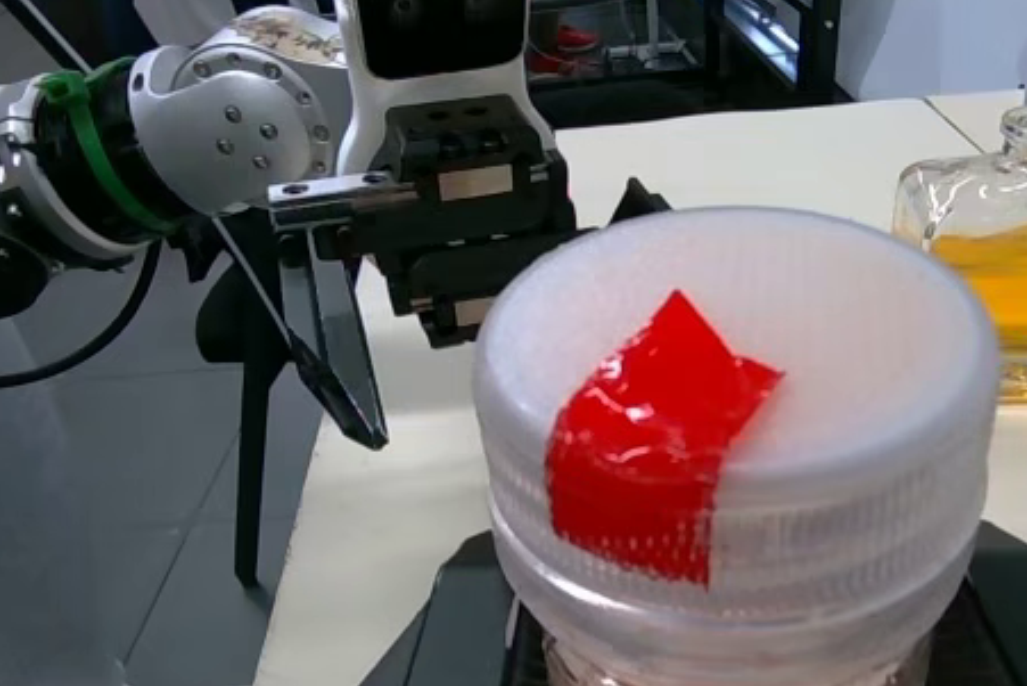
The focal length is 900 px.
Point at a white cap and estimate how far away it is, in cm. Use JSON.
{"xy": [850, 488], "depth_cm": 5.4}
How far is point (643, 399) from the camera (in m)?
0.057
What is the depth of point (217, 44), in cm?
29.8
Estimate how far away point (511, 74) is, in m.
0.230
